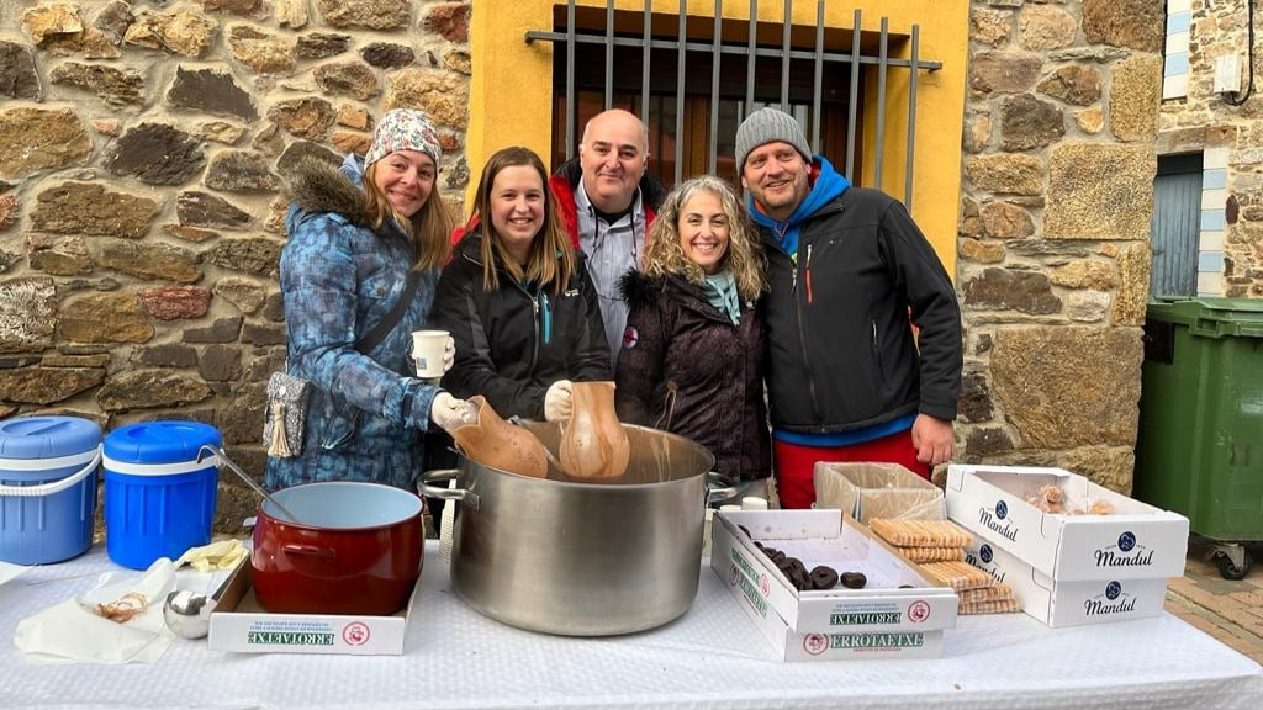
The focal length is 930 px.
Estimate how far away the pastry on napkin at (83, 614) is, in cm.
134.0
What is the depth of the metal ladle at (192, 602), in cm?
136.6
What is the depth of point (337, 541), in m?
1.35
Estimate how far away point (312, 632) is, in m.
1.33
